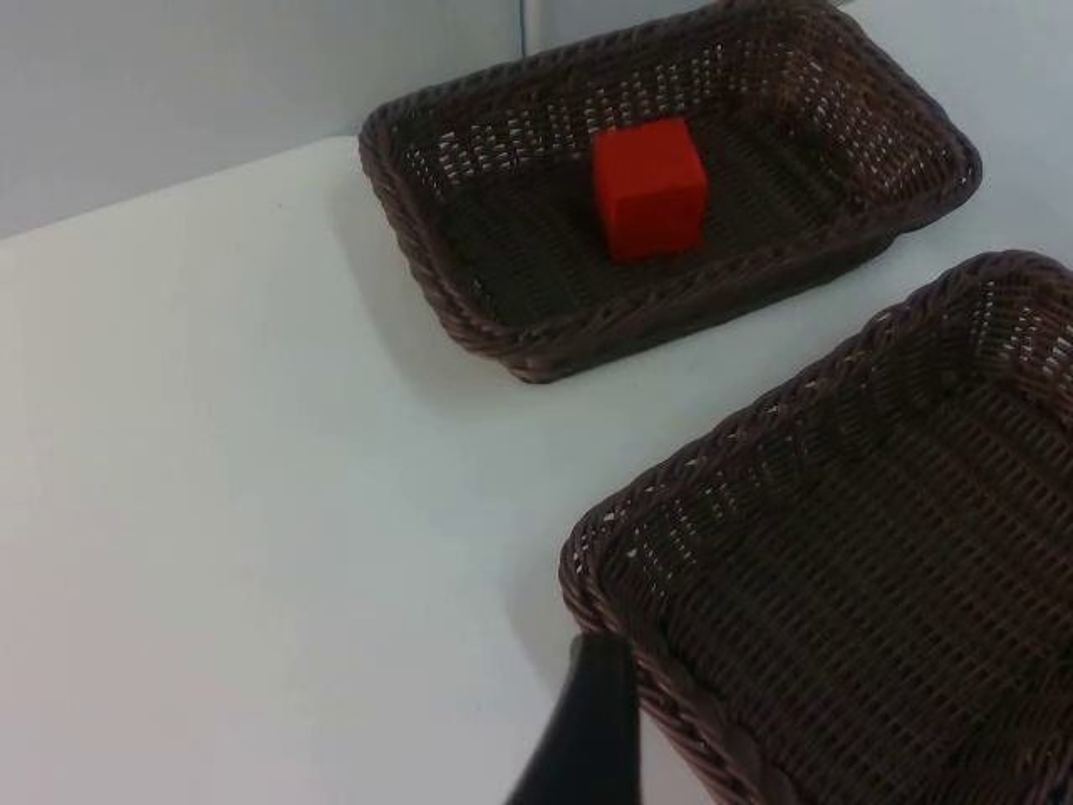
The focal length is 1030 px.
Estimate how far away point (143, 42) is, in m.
0.557
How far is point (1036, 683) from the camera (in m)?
0.434
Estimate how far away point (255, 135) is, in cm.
62.9
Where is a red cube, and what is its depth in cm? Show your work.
Position in the image: (649, 176)
Edge pixels: (638, 126), (665, 254)
Apparent size = √((665 − 638)² + (254 − 126)²) = 131 px
Real size ≈ 6.9 cm
Distance from the camera = focal length × real size ÷ apparent size = 1030 × 6.9 ÷ 131 = 54.3 cm
